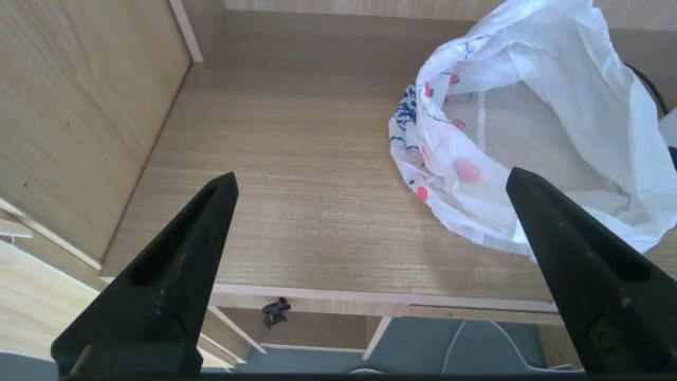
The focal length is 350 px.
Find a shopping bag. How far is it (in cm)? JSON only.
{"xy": [529, 126], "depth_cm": 42.9}
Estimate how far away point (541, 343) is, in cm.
91.8
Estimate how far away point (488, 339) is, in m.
0.918
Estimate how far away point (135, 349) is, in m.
0.065
